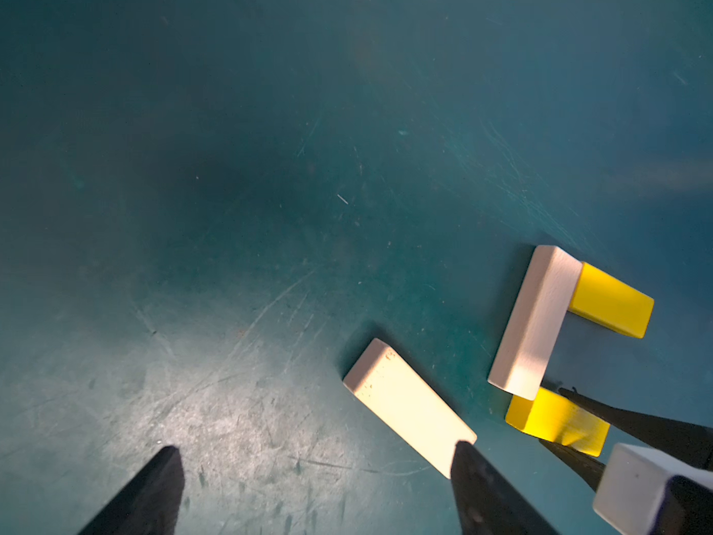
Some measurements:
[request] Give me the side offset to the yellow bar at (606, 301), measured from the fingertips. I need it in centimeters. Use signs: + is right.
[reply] +19.1
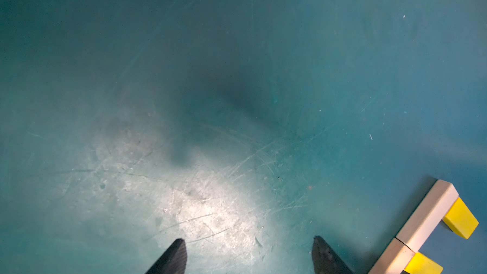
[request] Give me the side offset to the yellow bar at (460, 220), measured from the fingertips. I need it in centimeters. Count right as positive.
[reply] +28.0
